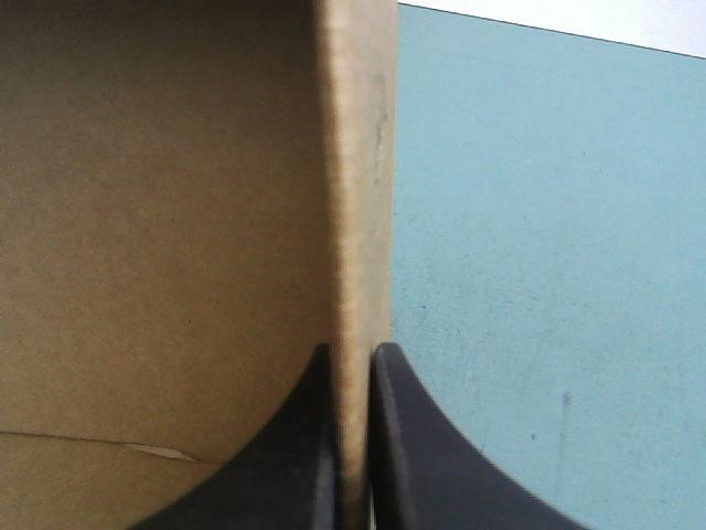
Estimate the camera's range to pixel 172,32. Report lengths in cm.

About 16.5 centimeters

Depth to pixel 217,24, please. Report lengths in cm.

About 16.5 centimeters

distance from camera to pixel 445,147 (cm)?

About 48.0 centimeters

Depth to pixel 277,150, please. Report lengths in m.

About 0.173 meters

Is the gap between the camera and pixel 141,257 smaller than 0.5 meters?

Yes

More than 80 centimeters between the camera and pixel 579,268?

No

